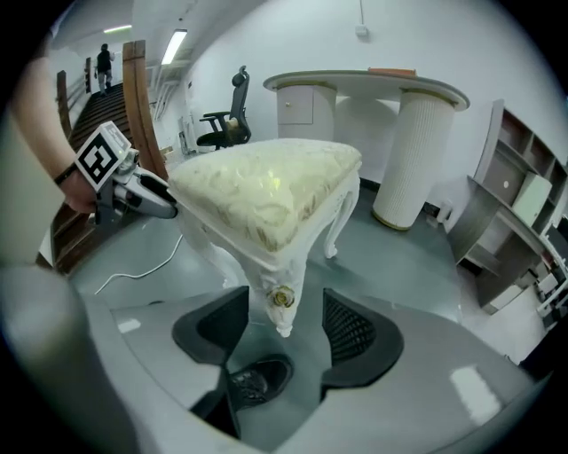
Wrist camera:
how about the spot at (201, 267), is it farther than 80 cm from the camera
No.
